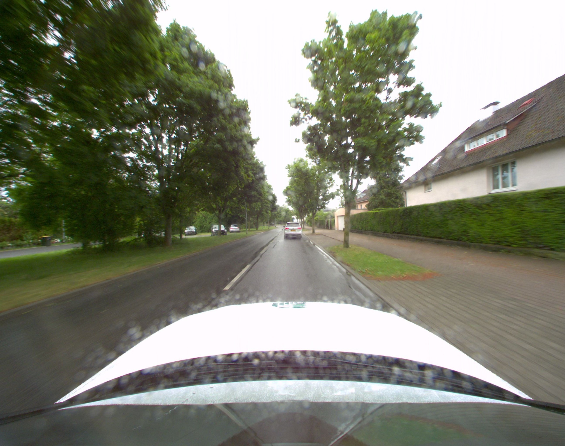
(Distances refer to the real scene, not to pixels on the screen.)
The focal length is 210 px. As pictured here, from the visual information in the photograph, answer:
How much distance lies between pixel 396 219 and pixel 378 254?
7.46 meters

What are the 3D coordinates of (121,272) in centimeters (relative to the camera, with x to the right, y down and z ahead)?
(-487, 148, 623)

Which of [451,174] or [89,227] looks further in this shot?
[451,174]

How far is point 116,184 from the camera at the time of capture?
11052 millimetres

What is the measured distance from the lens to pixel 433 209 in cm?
1082

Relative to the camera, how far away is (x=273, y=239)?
19.8 meters

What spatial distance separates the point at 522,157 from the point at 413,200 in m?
10.7

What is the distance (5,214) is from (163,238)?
21.9 m

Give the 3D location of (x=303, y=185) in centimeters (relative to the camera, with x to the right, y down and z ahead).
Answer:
(224, -475, 2791)

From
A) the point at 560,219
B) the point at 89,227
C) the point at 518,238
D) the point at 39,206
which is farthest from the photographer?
the point at 89,227

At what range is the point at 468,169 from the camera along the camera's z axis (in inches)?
604

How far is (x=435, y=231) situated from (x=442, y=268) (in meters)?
5.99

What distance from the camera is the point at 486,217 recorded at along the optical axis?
7.92 m

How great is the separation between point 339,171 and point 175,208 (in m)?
10.3

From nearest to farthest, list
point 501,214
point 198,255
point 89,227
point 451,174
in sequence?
1. point 501,214
2. point 198,255
3. point 89,227
4. point 451,174

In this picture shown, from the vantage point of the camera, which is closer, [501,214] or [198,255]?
[501,214]

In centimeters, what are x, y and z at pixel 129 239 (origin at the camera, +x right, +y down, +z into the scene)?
(-1320, 144, 1776)

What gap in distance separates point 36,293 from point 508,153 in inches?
789

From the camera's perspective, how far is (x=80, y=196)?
1348cm

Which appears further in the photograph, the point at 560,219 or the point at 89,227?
the point at 89,227

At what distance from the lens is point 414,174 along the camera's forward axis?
23071 mm

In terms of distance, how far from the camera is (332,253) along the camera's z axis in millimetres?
9831

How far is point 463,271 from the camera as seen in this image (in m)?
5.37
